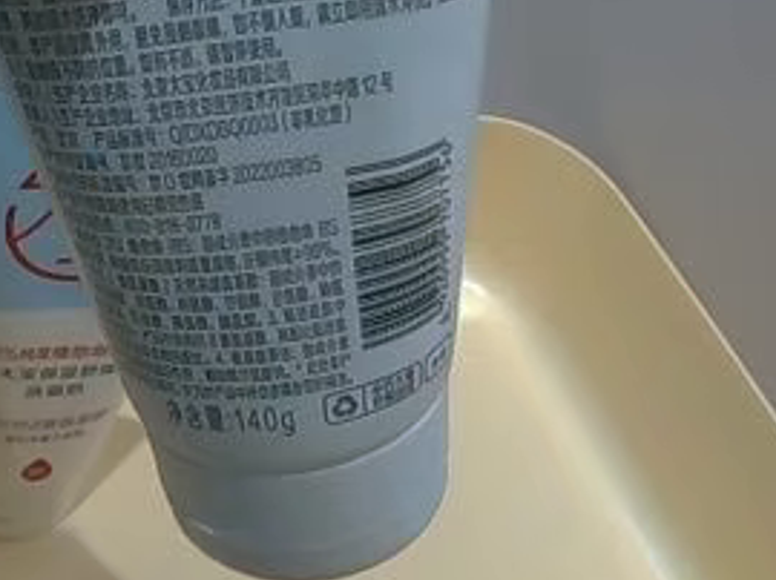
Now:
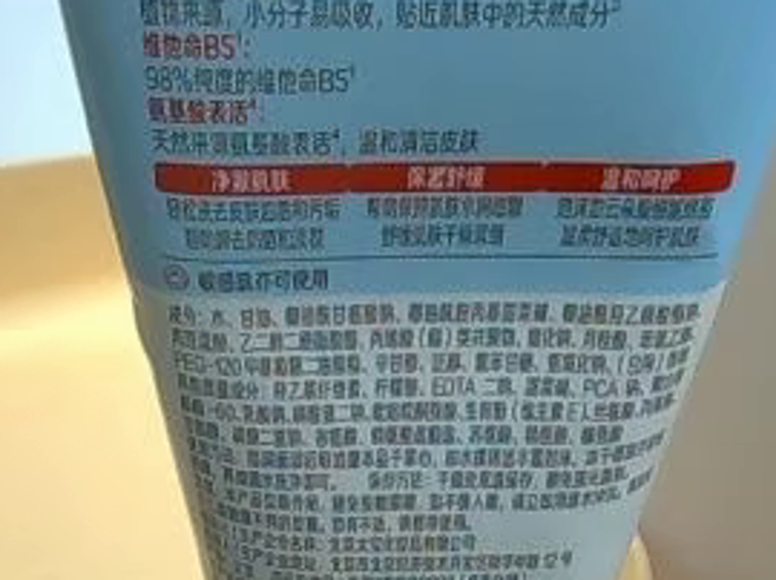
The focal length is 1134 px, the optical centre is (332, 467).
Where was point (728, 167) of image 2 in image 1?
moved
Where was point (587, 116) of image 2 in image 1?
out of view
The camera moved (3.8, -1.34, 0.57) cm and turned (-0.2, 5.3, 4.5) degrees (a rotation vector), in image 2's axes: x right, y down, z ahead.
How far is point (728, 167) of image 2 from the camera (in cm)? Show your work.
In image 1: it moved, so can't triangulate
Depth ≈ 9.4 cm
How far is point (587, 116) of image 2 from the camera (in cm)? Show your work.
In image 1: out of view, so can't triangulate
Depth ≈ 8.9 cm
